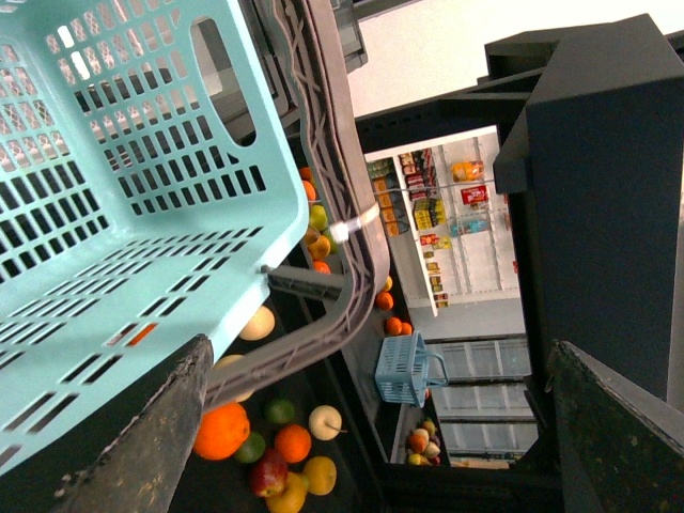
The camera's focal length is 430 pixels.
In the photo, the teal basket at pixel (128, 192) is found to the left of the gripper.
